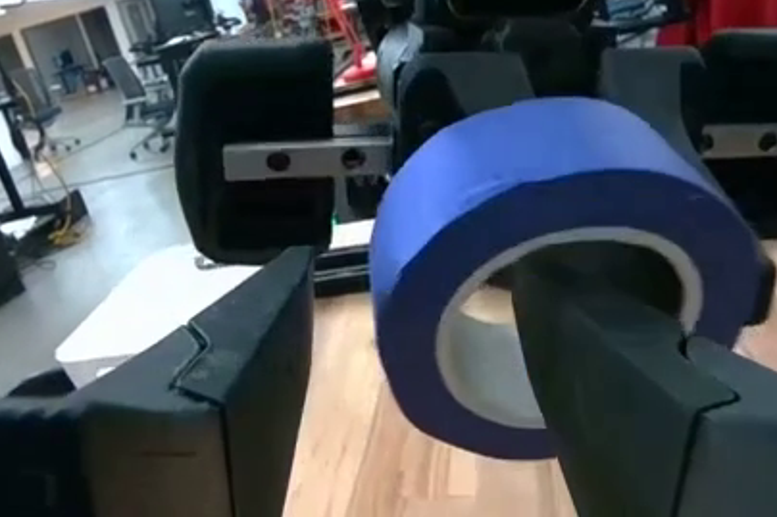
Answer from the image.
**Question:** How far is the blue tape roll from the end of the gripper fingers in meters? Round it. Leave out the unit.
**Answer:** 0.03

